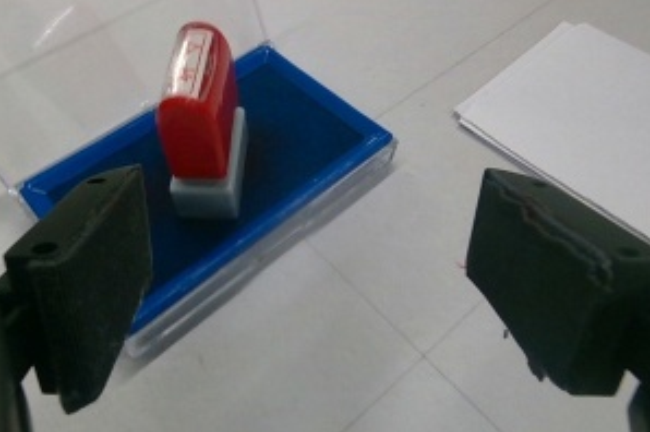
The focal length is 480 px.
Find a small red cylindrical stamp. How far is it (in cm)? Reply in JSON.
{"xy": [197, 105], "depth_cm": 13.8}
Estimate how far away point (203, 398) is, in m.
0.161
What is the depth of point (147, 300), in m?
0.164
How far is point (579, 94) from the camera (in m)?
0.228
